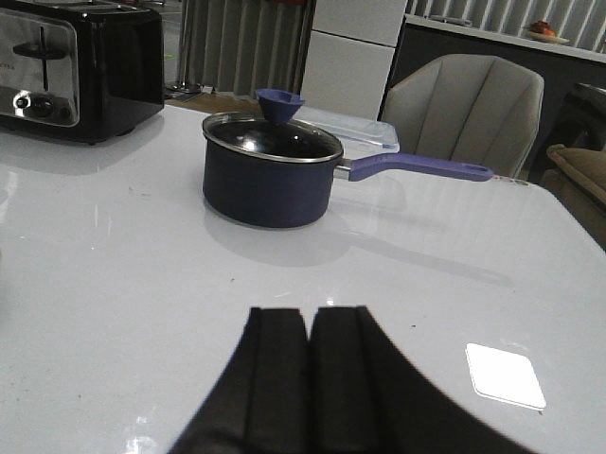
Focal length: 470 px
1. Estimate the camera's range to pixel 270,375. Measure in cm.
Estimated at 8.8 cm.
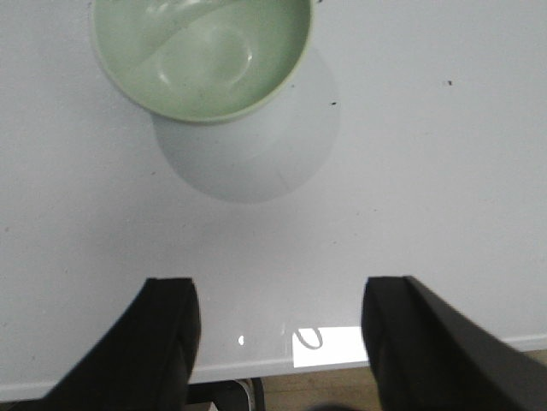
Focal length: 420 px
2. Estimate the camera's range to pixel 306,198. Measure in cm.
Estimated at 30.4 cm.
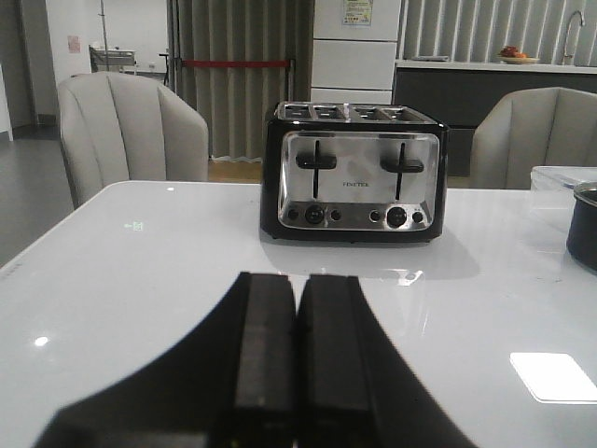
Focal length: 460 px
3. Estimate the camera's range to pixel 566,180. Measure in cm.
Estimated at 75.2 cm.
